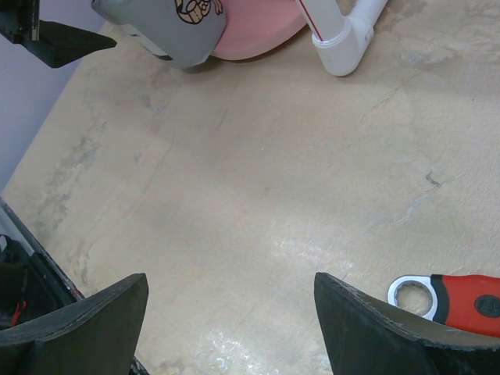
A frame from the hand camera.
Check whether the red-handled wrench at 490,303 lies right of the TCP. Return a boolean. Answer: True
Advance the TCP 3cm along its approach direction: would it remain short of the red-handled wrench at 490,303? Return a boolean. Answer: False
